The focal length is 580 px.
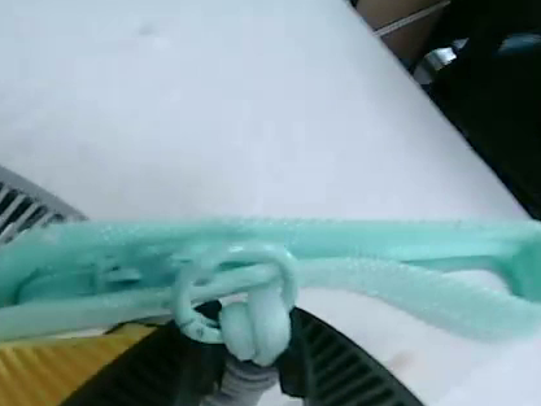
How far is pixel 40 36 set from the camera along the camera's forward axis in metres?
0.389

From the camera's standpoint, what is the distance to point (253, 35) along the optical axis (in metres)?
0.468

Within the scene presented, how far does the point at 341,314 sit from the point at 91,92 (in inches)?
8.49

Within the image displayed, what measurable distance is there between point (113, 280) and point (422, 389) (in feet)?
0.940

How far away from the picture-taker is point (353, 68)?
495 millimetres

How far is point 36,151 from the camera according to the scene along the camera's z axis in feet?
1.144

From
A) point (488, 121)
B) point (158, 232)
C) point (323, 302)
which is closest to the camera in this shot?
point (158, 232)

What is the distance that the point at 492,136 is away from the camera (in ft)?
2.091

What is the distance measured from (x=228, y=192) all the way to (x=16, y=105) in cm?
13.9

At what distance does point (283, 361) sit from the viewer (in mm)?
120

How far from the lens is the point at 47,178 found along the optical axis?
1.123 feet

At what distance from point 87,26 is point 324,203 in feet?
0.667

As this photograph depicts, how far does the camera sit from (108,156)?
365 mm

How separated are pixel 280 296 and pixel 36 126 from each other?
0.283m

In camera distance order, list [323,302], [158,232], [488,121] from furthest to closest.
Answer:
[488,121]
[323,302]
[158,232]

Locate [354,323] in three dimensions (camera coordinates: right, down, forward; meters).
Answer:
(0.054, 0.077, 0.370)

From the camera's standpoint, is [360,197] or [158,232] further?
[360,197]

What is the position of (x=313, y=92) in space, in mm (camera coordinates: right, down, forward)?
(34, -86, 462)

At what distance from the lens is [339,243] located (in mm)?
125

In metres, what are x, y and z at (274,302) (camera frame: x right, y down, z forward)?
(0.001, 0.021, 0.121)

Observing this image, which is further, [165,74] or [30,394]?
[165,74]

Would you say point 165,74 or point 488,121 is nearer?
point 165,74

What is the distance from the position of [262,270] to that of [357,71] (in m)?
0.400
